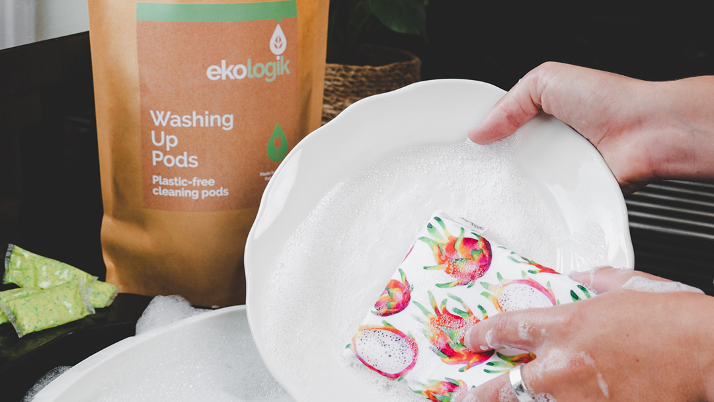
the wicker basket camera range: 56.9 centimeters
